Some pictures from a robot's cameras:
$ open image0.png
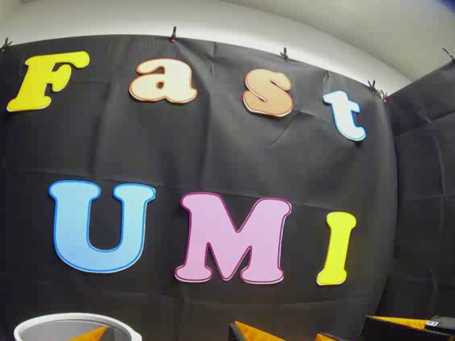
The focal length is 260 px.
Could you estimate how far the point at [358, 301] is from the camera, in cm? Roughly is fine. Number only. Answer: 79
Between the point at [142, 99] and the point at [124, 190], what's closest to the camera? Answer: point at [124, 190]
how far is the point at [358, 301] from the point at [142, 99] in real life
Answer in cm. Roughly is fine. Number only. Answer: 113
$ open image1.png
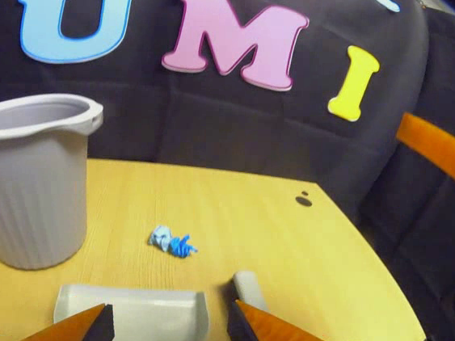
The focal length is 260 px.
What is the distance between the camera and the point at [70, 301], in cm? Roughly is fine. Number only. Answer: 23
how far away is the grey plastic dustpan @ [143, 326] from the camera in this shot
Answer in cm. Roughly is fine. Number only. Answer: 24
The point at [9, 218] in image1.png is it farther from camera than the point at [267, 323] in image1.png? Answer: Yes.
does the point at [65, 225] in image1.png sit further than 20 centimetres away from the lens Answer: Yes.
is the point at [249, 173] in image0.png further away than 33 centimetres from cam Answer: Yes.
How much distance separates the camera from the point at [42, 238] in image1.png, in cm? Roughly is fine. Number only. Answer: 24
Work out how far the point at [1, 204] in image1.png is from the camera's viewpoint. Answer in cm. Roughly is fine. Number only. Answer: 19
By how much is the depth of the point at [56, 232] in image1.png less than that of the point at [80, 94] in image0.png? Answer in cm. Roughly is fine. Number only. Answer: 48
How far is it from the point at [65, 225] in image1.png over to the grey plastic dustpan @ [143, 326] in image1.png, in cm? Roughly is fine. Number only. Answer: 17
